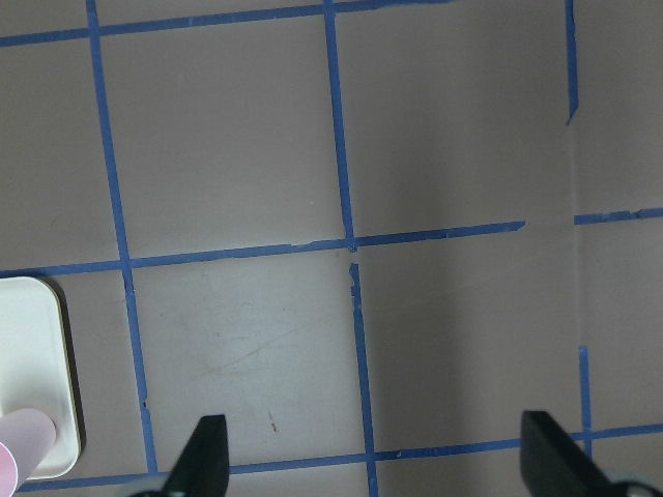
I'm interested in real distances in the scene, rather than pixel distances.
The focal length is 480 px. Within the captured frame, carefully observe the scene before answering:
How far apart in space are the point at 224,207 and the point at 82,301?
184 mm

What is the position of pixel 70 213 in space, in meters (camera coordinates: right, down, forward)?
(-0.278, -0.039, 0.506)

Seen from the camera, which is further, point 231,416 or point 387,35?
point 231,416

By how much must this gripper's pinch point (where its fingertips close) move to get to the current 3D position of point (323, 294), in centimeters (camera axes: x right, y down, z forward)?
(-2.4, -1.0, 35.5)

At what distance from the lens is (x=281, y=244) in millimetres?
510

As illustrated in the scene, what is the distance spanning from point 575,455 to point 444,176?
0.411 metres

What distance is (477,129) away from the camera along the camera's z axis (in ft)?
1.641

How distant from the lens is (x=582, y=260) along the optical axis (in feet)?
1.685

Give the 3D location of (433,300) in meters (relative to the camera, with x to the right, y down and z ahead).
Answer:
(0.107, 0.054, 0.517)

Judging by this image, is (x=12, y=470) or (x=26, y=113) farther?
(x=26, y=113)

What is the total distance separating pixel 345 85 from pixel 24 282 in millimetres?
397

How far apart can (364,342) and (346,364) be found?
0.032 meters

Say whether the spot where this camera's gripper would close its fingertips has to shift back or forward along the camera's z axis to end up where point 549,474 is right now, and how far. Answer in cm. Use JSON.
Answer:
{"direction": "back", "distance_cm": 3.5}

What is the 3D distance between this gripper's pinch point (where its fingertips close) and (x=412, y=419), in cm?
39.8

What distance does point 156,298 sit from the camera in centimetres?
51.5

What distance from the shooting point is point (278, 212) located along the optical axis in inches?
19.96

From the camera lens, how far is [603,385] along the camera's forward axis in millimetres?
527

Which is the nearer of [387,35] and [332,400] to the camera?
[387,35]

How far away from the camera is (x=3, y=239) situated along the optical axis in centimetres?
50.8

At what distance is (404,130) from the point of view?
1.639 feet

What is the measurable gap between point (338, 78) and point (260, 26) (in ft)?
0.309

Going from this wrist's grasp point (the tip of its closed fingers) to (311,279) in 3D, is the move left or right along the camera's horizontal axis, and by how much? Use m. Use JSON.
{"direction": "left", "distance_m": 0.037}

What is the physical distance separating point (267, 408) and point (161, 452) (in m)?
0.129

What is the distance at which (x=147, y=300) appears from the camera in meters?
0.515

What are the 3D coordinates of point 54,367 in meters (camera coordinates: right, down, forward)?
(-0.302, 0.126, 0.517)
